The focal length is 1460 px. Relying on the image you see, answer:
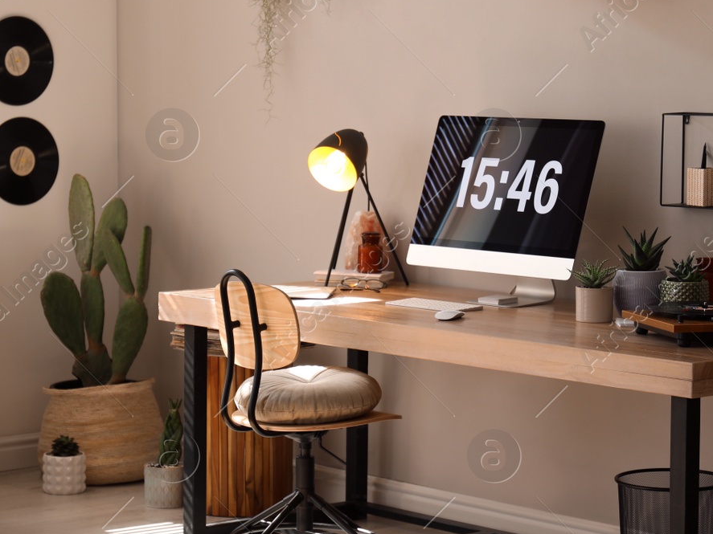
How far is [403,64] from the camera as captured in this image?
474 centimetres

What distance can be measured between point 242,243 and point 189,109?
1.91 feet

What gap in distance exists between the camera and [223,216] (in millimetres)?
5459

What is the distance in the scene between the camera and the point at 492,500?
4.58 metres

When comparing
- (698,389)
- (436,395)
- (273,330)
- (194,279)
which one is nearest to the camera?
(698,389)

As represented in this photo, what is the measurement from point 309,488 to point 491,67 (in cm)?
140

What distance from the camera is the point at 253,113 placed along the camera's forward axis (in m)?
5.28

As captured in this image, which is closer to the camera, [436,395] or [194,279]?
[436,395]

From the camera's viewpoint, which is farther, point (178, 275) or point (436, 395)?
point (178, 275)

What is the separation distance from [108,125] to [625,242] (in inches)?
97.3

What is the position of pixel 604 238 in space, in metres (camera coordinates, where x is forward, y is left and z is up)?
(4.22, -0.71, 0.08)

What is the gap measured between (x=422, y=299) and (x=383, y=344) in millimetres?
435

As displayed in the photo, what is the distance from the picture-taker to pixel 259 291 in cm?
378

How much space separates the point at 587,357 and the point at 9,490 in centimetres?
261

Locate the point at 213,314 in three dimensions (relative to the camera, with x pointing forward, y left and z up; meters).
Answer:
(4.32, 0.42, -0.14)

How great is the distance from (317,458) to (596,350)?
1914mm

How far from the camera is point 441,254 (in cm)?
439

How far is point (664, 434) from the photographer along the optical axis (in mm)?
4099

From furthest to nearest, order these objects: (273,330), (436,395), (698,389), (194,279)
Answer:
(194,279) → (436,395) → (273,330) → (698,389)

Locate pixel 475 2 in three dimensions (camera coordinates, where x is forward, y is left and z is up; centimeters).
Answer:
(451, -37, 81)

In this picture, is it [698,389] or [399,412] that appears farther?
[399,412]

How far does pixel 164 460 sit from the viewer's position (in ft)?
16.4

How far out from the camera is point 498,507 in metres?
4.56
